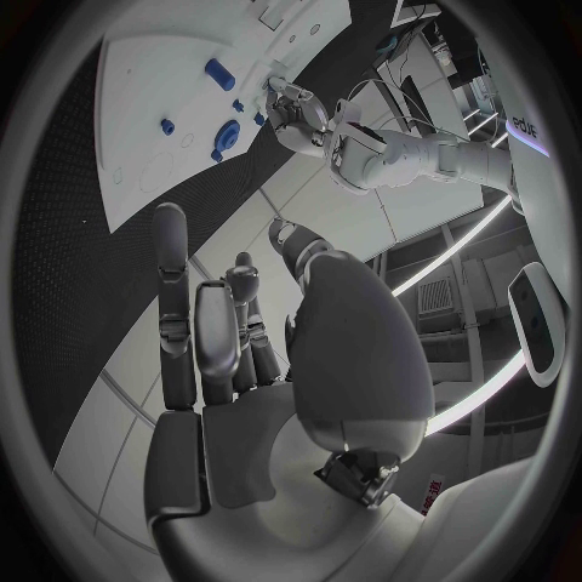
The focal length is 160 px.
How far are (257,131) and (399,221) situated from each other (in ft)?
5.266

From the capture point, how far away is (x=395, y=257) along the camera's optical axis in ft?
10.258

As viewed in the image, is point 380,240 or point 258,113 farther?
point 380,240

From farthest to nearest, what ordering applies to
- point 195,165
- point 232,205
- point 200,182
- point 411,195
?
point 411,195 > point 232,205 > point 200,182 > point 195,165

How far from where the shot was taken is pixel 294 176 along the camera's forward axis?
164.7 cm

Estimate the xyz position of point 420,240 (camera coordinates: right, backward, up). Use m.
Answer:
(2.712, -2.618, 0.808)

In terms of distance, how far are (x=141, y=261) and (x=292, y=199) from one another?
66.06 inches

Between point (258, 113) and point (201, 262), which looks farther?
point (201, 262)

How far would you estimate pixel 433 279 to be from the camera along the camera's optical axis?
194.8 centimetres

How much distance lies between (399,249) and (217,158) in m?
3.897

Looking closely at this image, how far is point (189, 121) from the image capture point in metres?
0.160

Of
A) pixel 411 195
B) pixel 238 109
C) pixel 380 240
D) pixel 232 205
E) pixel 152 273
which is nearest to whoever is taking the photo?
pixel 238 109

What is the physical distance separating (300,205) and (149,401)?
7.014 feet

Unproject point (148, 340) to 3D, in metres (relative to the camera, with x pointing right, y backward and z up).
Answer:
(-1.080, -1.002, -0.312)

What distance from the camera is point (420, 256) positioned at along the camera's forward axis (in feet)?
8.276

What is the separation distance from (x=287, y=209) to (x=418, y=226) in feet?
4.712

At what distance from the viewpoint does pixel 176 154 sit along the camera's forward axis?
19.0 cm

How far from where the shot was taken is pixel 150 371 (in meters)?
1.004

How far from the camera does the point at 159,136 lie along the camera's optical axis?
13.3cm

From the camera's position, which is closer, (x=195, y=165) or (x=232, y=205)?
(x=195, y=165)

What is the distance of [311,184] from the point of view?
63.72 inches

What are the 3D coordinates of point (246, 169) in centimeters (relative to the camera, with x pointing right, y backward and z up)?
(-15.7, -57.6, 38.6)

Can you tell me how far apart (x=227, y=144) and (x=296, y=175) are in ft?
5.175
